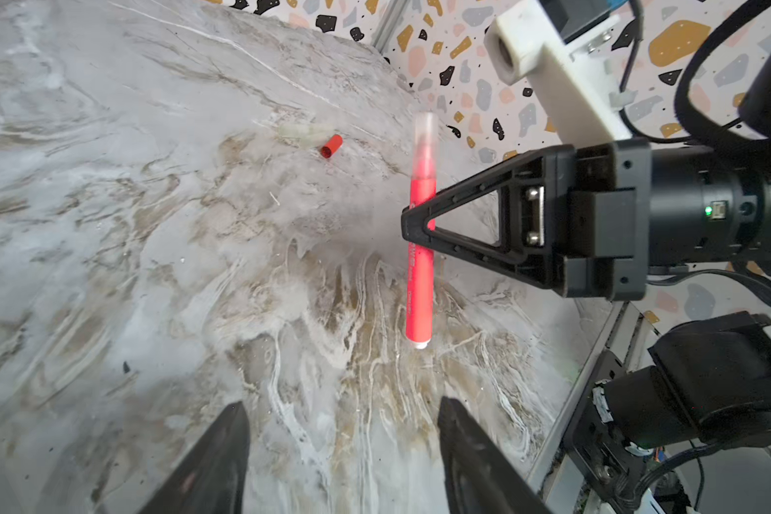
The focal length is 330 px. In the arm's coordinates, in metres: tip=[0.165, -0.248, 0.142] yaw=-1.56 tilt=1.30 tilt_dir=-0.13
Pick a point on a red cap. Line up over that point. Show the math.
Red cap: pixel (328, 150)
Going straight down, the gripper lands at: (228, 508)
Offset right in the picture ≈ 0.038 m
Offset up in the picture ≈ 0.330 m
Picture right, in the arm's axes = (cos(yaw), sin(yaw)) = (cos(-1.56), sin(-1.56)) = (0.011, -1.000)
Picture up, in the arm's axes = (-sin(yaw), cos(yaw)) = (1.000, 0.011)
Move = offset right * picture right + offset up * picture up = 0.038 * (0.011, -1.000) + 0.330 * (1.000, 0.011) = (0.330, -0.034) m
Goal = tip + move = (0.165, -0.248) + (0.330, -0.034) = (0.495, -0.282) m
Distance to move = sqrt(0.330^2 + (-0.034)^2) = 0.332 m
Lined up before the move (within 0.02 m)? 0.332 >= 0.02, so no
